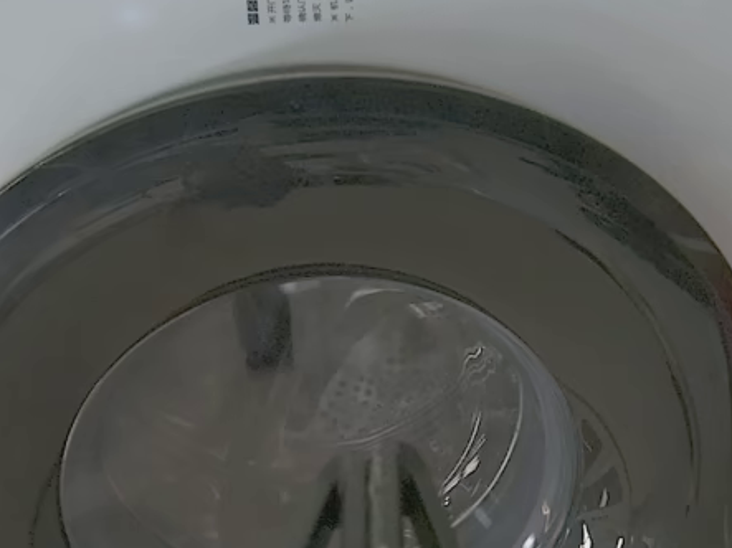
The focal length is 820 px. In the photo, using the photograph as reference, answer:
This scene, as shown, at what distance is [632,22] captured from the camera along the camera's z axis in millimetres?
348

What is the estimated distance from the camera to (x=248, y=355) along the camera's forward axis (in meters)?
0.414

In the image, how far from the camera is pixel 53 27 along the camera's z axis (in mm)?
335

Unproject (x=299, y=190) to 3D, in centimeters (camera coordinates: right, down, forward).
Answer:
(-2.7, -3.4, 33.5)

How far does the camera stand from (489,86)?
0.353 metres

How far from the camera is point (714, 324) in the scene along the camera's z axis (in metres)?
0.377

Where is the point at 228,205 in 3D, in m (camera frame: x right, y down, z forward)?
(-0.057, -0.028, 0.337)

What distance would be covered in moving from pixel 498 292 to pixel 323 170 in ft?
0.327

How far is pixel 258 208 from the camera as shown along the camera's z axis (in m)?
0.339

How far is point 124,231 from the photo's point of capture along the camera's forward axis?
13.34 inches

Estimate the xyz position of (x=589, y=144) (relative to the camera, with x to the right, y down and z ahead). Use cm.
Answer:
(9.0, -5.2, 32.9)

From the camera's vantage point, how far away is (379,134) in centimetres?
32.3

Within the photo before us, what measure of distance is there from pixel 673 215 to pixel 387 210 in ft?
0.402

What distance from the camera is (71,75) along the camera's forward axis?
13.51 inches
